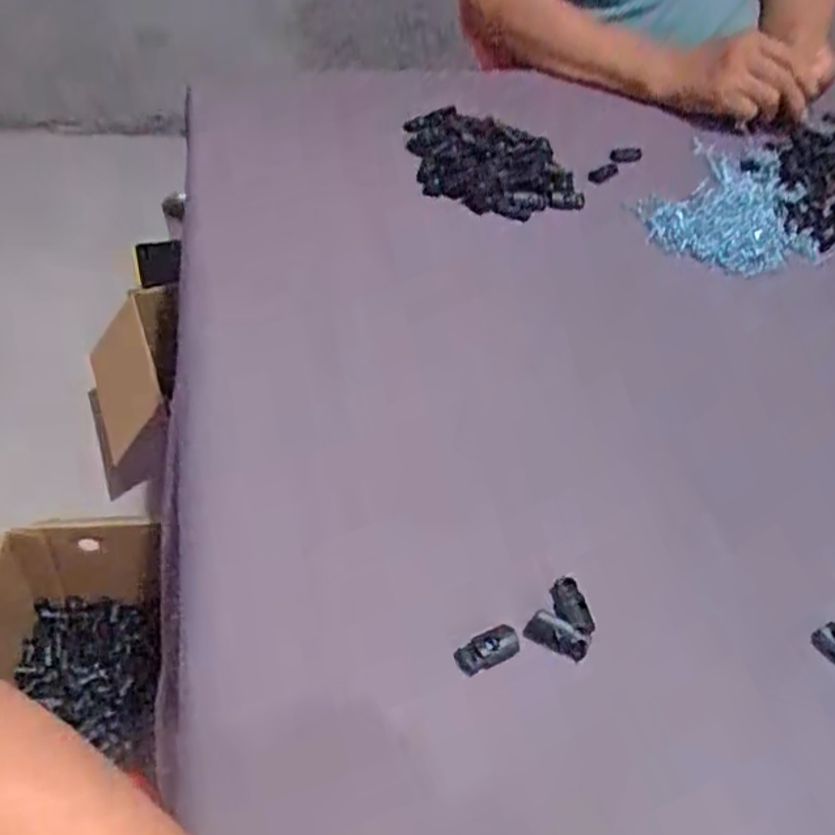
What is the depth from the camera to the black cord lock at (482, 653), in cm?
36.4
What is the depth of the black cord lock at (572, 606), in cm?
38.2
